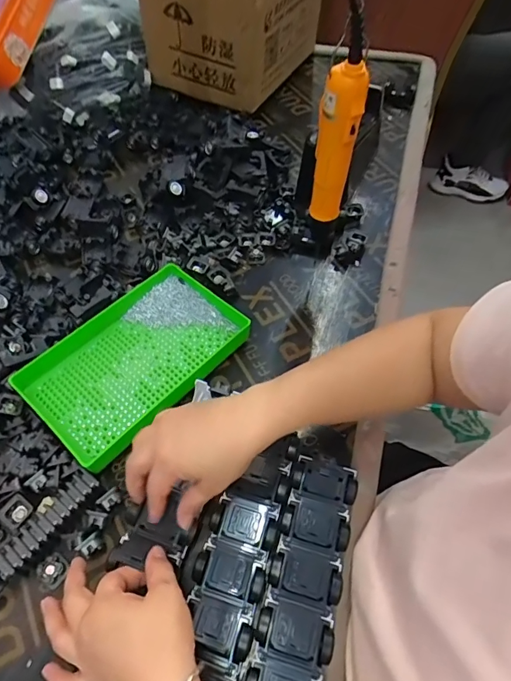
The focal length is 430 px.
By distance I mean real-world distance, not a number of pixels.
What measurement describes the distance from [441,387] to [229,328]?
0.837 ft

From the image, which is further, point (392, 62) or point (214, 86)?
point (392, 62)

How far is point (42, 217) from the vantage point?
25.50 inches

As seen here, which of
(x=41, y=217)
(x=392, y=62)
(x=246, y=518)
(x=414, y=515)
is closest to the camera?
(x=414, y=515)

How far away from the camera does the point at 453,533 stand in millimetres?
270

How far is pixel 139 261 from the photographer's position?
0.583 meters

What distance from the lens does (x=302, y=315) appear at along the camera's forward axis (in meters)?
0.574

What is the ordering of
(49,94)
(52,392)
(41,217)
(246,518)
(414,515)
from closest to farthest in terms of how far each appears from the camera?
1. (414,515)
2. (246,518)
3. (52,392)
4. (41,217)
5. (49,94)

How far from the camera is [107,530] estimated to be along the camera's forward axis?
425mm

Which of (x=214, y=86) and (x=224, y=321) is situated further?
(x=214, y=86)

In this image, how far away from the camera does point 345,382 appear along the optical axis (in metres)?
0.376

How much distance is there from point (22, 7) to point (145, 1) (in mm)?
198

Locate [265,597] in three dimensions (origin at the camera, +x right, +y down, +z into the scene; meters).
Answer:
(0.008, 0.216, 0.359)

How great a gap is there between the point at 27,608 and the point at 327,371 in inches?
13.95

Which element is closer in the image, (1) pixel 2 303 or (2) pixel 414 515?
(2) pixel 414 515

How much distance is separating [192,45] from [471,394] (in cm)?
73.5

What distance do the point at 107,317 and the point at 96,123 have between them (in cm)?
42.8

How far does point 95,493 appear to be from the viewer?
0.424m

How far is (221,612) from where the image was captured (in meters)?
0.349

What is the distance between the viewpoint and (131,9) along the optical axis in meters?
0.762

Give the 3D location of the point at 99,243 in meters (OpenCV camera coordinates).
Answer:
(-0.226, -0.140, 0.622)

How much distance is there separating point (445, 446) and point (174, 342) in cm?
44.2

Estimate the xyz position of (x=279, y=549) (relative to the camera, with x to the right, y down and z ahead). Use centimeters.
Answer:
(2.1, 18.5, 37.9)
